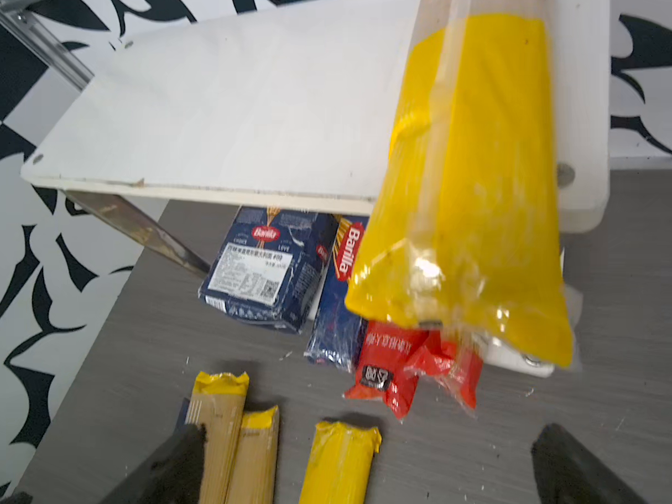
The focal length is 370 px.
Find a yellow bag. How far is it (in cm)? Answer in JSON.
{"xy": [456, 261], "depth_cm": 13.5}
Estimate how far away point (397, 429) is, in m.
0.47
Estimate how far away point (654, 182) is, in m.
0.51
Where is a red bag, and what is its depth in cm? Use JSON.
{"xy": [386, 383], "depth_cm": 39.1}
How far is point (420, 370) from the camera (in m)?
0.39
